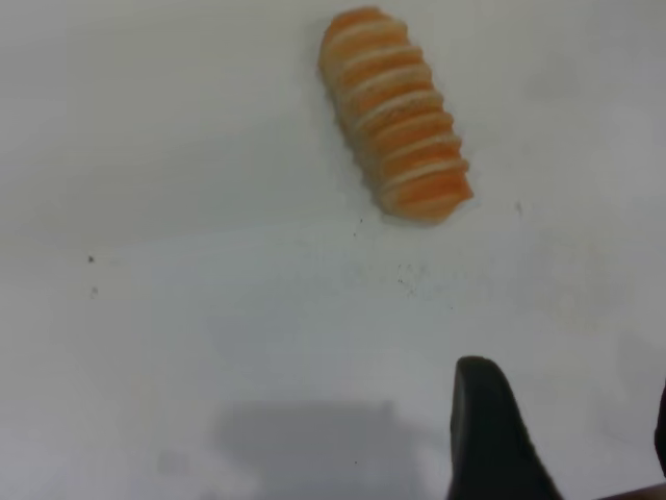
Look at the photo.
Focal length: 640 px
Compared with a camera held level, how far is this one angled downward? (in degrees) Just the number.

75

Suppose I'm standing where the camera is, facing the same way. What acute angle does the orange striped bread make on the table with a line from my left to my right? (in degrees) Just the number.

69

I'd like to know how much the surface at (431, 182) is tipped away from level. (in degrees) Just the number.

17

